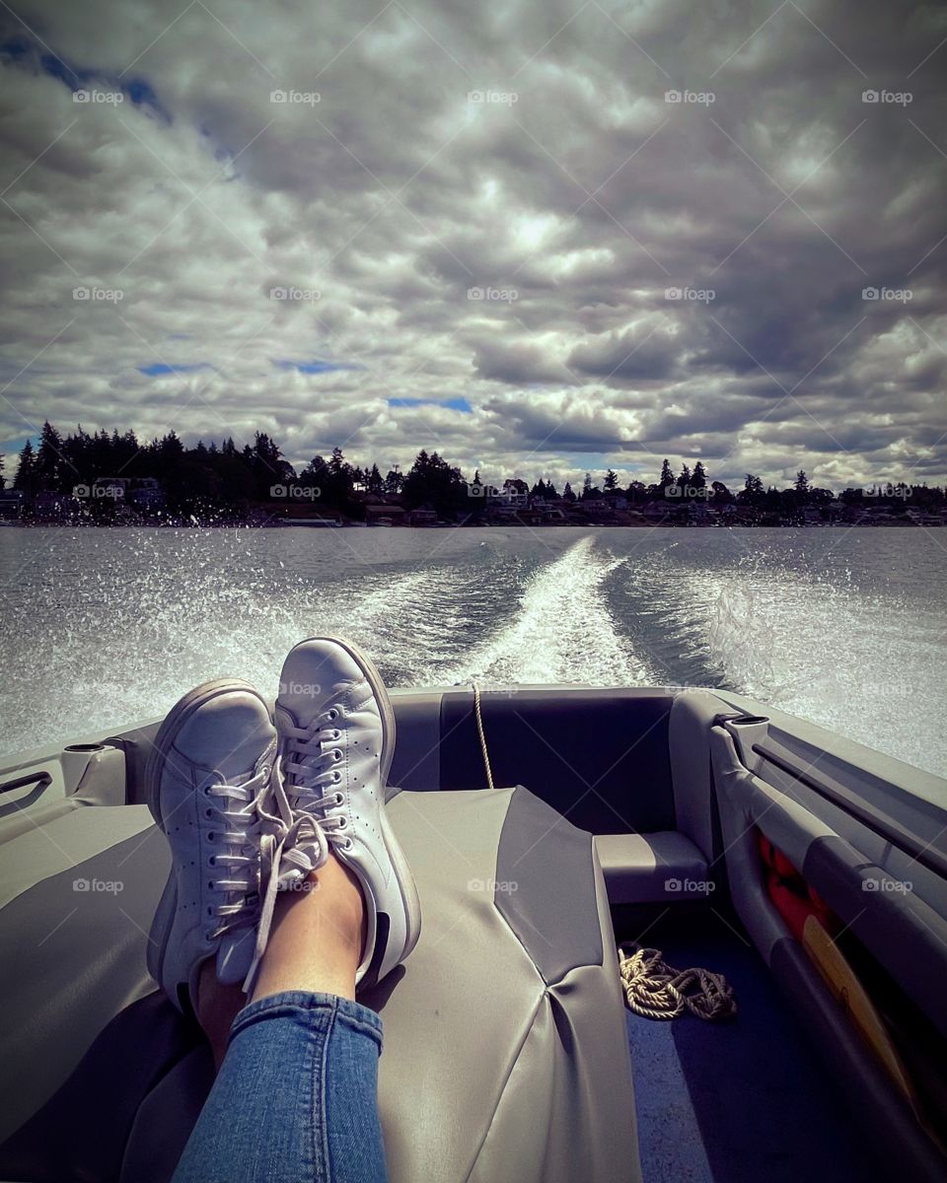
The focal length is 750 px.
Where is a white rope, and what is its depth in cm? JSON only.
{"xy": [673, 988], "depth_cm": 99.5}
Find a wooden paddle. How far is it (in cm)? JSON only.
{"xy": [857, 1006], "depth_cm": 76.6}
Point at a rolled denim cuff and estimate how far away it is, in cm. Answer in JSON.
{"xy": [312, 1012], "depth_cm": 57.4}
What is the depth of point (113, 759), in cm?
111.7
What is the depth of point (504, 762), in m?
1.23
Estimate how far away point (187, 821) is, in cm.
75.3
